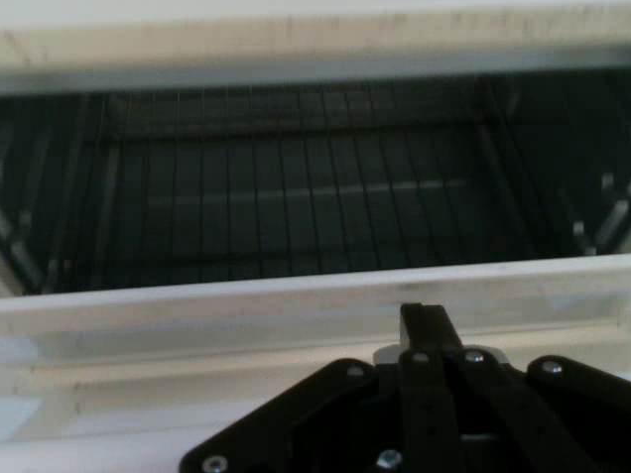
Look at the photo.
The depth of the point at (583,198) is 41.6 centimeters.
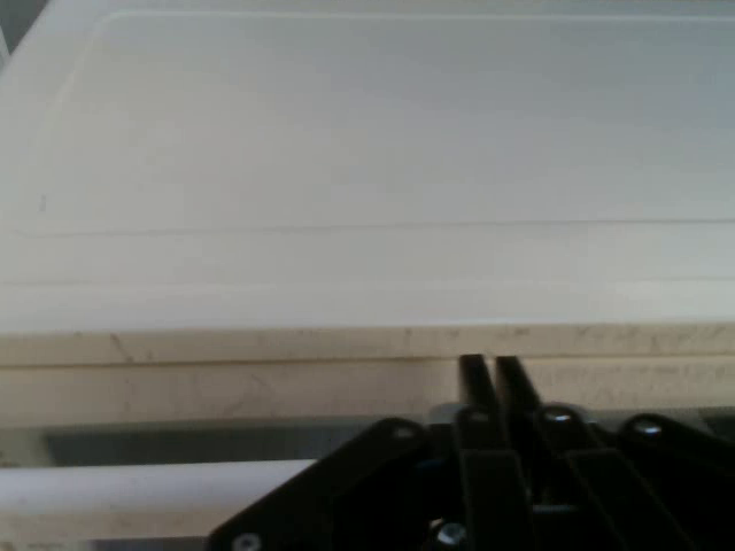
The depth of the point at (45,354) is 23.1 centimeters.
